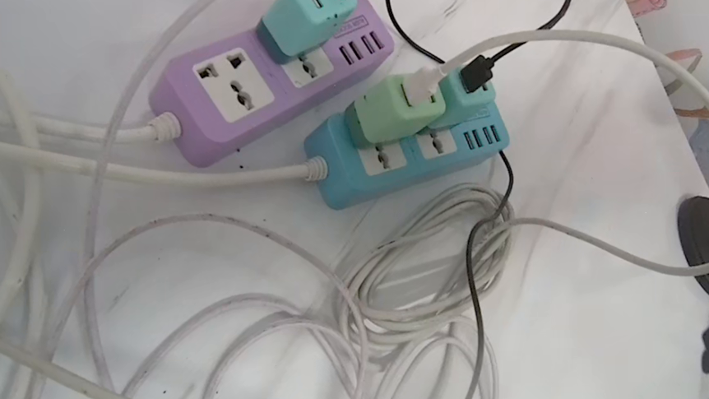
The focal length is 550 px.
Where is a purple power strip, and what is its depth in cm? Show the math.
Location: (230, 94)
Endpoints: (249, 30), (295, 114)
Apparent span = √((295 − 249)² + (114 − 30)²) = 96 px
True span ≈ 5.2 cm
Depth = focal length × true span / apparent span = 550 × 5.2 / 96 = 29.8 cm
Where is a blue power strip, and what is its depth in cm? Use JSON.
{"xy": [367, 173], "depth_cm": 33.0}
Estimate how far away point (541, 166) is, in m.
0.49
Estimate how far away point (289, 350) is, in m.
0.29
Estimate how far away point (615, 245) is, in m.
0.52
